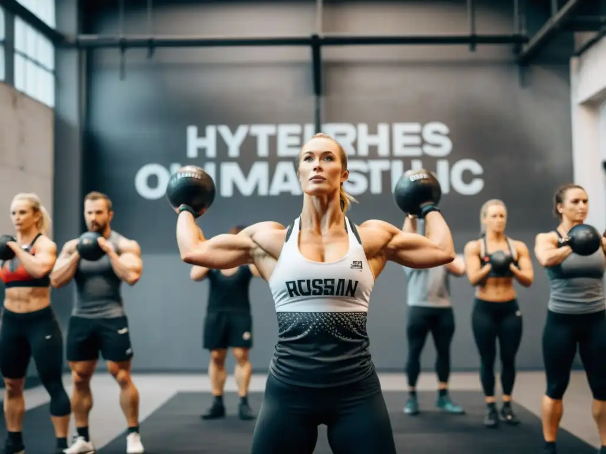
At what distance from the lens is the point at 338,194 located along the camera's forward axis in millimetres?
1739

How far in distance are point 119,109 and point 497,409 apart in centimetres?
517

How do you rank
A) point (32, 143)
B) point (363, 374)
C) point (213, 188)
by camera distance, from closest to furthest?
point (363, 374)
point (213, 188)
point (32, 143)

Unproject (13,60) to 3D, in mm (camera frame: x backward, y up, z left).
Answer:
(-5355, 1684, 2912)

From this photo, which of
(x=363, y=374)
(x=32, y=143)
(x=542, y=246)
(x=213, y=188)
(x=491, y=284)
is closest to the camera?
(x=363, y=374)

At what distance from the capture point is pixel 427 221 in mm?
1875

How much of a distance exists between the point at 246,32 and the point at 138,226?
264 centimetres

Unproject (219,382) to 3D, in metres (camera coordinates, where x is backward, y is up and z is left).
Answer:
(-4.24, -1.24, 0.66)

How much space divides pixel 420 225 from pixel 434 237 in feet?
8.97

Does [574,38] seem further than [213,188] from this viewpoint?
Yes

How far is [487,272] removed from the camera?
151 inches

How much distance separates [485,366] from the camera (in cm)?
394

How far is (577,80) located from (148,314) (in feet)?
18.4

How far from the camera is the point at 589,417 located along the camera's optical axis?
13.4ft

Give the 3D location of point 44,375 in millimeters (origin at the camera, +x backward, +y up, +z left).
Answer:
(-3105, -869, 1509)

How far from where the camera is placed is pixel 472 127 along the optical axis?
623cm

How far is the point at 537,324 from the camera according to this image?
601 centimetres

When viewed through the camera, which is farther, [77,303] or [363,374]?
[77,303]

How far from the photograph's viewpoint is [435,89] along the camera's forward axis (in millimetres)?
6262

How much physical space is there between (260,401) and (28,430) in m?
1.81

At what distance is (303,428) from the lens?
5.11ft

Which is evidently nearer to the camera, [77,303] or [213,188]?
[213,188]

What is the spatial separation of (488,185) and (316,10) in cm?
287
